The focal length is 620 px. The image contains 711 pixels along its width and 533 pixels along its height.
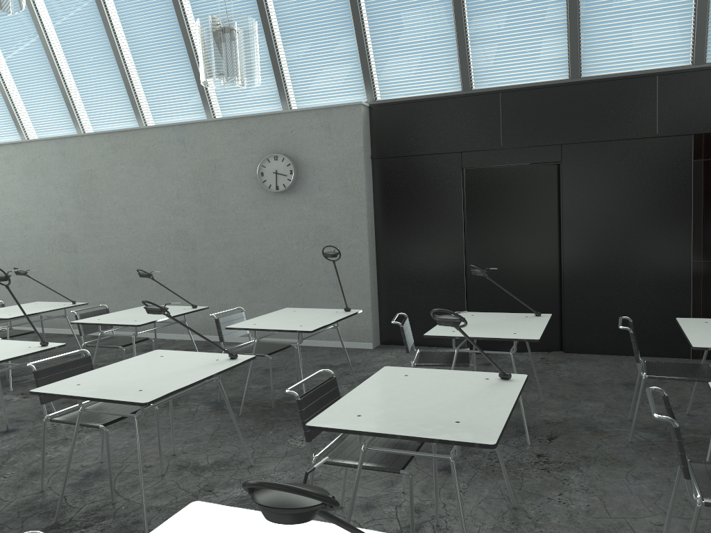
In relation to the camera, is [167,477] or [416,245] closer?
[167,477]

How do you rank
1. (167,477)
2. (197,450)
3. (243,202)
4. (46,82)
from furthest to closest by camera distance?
(46,82)
(243,202)
(197,450)
(167,477)

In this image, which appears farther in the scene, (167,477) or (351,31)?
(351,31)

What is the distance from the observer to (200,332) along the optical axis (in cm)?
725

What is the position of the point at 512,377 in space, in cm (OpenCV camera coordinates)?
(72, 50, 281)

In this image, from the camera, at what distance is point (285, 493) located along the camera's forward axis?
0.93 metres

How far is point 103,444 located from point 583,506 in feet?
8.86

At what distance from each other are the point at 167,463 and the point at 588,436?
256 centimetres

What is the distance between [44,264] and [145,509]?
623 cm

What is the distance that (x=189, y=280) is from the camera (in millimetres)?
7211

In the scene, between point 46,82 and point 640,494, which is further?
point 46,82

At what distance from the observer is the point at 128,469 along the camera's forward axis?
359cm

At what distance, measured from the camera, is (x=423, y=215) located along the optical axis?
20.6 feet

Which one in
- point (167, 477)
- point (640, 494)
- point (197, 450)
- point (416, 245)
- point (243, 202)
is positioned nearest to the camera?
point (640, 494)

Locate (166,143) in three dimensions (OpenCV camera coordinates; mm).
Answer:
(-2194, -1429, 7140)

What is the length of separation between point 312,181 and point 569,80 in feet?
8.77

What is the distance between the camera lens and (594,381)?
195 inches

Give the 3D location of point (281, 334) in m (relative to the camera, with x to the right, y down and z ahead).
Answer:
(-0.82, 0.76, 6.84)

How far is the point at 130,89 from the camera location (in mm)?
7302

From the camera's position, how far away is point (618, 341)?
225 inches

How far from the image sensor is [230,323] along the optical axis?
4.85 metres

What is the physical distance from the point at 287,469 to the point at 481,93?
13.3ft

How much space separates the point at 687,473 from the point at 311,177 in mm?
4949
